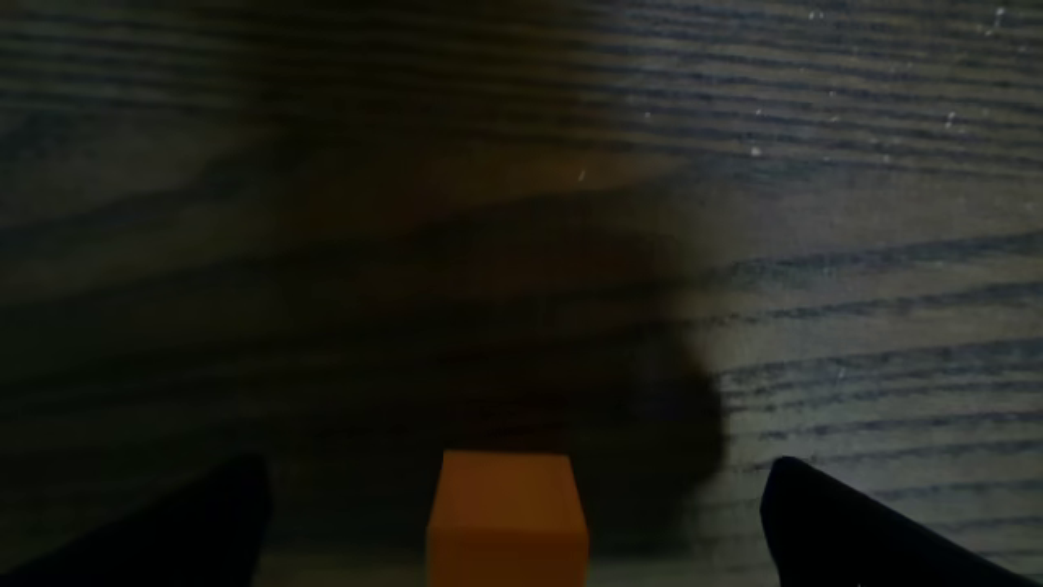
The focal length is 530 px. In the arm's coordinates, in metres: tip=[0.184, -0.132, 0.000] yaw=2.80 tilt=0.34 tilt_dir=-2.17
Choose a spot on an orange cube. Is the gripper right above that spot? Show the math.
Orange cube: pixel (507, 514)
Going straight down, the gripper lands at: (511, 490)
Error right in the image: about 0.000 m
Error up in the image: about 0.001 m
Image right, in the arm's axes = (cos(yaw), sin(yaw)) = (cos(2.80), sin(2.80)) = (-0.942, 0.335)
Image up, in the arm's axes = (-sin(yaw), cos(yaw)) = (-0.335, -0.942)
Move = error right * image right + error up * image up = 0.000 * (-0.942, 0.335) + 0.001 * (-0.335, -0.942) = (0.000, -0.001) m
Goal = tip + move = (0.184, -0.132) + (0.000, -0.001) = (0.184, -0.133) m
Distance to move = sqrt(0.000^2 + (-0.001)^2) = 0.001 m
Lined up (within 0.02 m)? 0.001 < 0.02, so yes
